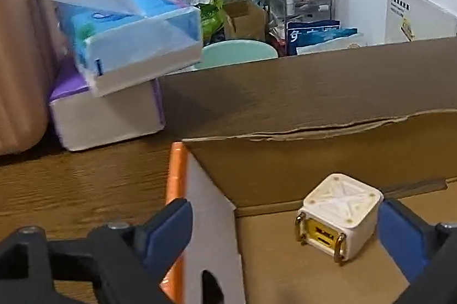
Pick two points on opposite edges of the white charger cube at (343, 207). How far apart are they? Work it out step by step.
True size ≈ 5.1 cm
Edge pixels: (319, 250), (359, 181)
Apparent size = √((359 - 319)² + (250 - 181)²) = 80 px
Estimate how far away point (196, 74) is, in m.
0.479
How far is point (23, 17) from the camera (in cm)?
29.1
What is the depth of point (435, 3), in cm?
119.6
